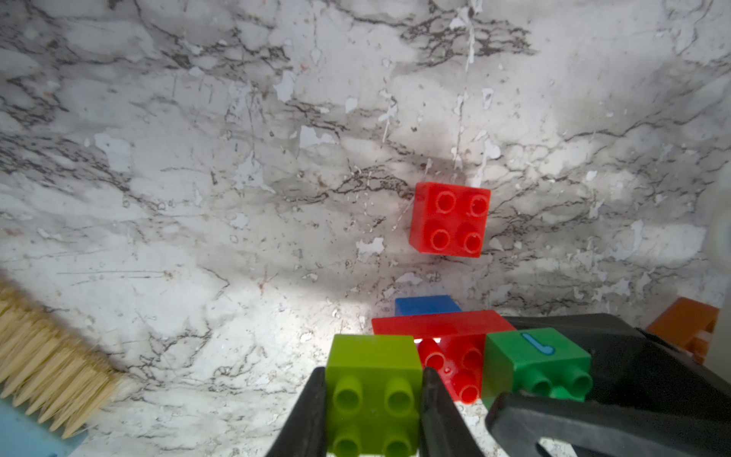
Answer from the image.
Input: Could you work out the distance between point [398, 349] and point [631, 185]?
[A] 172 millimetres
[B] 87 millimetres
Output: A
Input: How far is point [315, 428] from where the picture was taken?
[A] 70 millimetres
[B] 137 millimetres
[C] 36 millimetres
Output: A
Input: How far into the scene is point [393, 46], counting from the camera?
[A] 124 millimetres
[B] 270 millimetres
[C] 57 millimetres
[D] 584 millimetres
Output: A
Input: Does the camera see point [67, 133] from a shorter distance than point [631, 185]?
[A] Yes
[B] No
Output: A
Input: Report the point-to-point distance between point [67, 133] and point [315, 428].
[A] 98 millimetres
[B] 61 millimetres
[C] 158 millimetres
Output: C
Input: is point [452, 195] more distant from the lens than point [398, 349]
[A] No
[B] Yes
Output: B
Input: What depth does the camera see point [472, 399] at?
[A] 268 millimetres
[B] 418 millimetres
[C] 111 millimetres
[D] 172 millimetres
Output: C
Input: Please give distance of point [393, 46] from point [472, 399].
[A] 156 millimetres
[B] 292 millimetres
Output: A
